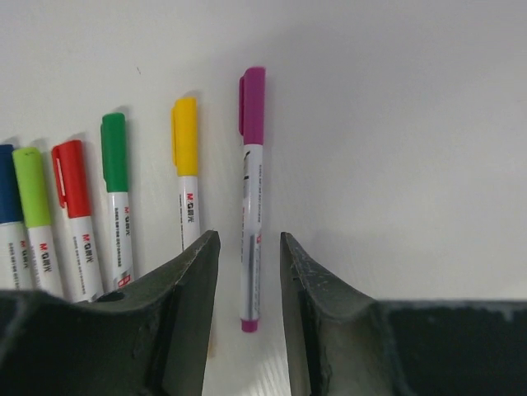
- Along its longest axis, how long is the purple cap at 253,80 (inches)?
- 1.6 inches.
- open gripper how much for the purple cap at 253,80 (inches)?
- 0.5 inches.
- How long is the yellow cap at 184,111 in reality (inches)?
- 1.6 inches.
